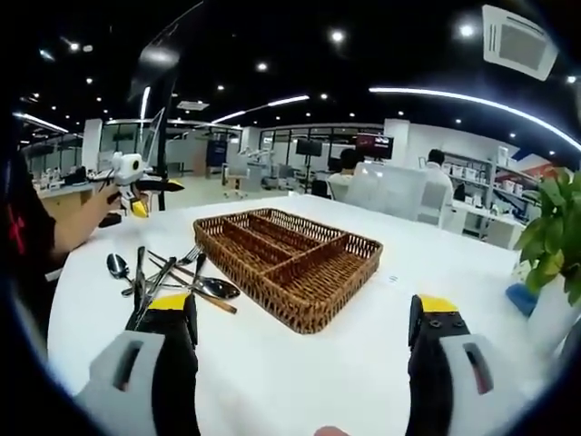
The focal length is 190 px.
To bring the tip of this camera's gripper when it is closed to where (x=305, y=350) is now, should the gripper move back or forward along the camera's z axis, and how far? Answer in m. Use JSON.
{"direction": "forward", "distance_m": 0.059}

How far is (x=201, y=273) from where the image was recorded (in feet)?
0.975

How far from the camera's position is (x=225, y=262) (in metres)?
0.292

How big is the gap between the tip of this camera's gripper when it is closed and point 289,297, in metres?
0.089

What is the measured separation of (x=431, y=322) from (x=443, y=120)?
531.7 centimetres

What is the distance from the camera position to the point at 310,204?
93.1 cm

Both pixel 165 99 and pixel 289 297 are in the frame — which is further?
pixel 165 99

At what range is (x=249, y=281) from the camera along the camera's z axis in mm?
251

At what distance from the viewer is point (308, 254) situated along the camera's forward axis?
322mm

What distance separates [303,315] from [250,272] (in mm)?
94

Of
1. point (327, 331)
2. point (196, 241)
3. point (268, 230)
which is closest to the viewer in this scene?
point (327, 331)

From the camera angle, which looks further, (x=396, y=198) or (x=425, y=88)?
(x=425, y=88)

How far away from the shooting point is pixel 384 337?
20.6cm

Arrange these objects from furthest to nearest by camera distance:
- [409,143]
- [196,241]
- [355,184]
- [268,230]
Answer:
[409,143] → [355,184] → [268,230] → [196,241]

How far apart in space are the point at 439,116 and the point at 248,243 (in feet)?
17.186

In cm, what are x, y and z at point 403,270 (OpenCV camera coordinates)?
(23.3, 13.2, 37.5)

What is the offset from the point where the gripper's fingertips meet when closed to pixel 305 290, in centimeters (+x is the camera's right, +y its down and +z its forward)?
(-0.3, 6.8, 15.7)

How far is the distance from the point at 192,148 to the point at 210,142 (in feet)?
1.810

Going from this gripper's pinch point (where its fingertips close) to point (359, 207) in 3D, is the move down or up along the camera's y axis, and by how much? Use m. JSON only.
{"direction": "up", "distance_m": 0.076}

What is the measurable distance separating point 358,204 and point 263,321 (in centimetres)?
96.1

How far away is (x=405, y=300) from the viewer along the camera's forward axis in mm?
280

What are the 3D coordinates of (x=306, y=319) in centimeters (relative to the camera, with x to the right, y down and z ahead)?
(0.7, 12.4, 19.7)

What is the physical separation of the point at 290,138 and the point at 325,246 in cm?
552.7

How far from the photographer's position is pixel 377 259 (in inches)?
13.30

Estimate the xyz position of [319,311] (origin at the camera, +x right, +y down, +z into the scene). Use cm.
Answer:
(2.2, 11.3, 19.6)

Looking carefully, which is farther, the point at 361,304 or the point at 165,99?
the point at 165,99

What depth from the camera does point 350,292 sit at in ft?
0.862
